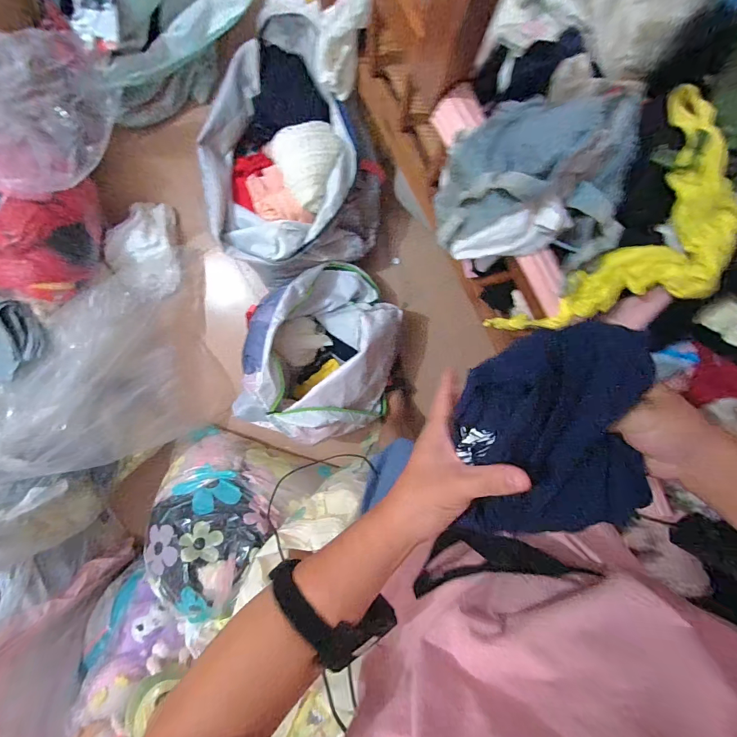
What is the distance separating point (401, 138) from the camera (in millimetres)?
757

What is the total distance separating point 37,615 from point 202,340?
0.910 m

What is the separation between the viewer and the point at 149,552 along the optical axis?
101.8 cm

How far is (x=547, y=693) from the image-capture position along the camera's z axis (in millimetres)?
255

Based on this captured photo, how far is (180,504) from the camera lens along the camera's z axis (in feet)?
3.397

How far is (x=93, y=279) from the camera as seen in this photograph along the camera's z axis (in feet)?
3.545

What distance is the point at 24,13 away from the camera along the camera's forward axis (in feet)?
2.839

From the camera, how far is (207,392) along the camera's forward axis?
4.098 ft

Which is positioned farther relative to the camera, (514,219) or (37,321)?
(37,321)

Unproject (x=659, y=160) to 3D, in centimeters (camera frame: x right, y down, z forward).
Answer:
(37.1, -26.6, 45.7)

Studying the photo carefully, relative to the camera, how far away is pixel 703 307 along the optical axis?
556 millimetres

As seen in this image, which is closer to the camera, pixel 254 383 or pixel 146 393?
pixel 254 383

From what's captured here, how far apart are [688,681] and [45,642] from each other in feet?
4.954

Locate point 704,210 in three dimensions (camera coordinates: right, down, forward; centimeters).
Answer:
(42.1, -19.9, 45.0)

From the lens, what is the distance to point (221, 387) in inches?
50.17

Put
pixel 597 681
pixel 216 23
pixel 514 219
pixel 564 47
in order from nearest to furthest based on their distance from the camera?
pixel 597 681 < pixel 514 219 < pixel 564 47 < pixel 216 23

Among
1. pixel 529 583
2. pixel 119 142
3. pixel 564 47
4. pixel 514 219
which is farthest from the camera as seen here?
pixel 119 142

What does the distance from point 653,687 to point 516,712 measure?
0.092 meters

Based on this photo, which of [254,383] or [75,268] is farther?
[75,268]

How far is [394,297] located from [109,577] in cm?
135.0

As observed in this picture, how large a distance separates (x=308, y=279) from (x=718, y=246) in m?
0.836

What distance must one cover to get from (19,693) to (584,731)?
1459 mm

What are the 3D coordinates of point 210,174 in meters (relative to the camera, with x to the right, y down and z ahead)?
(-0.400, -0.493, 0.908)
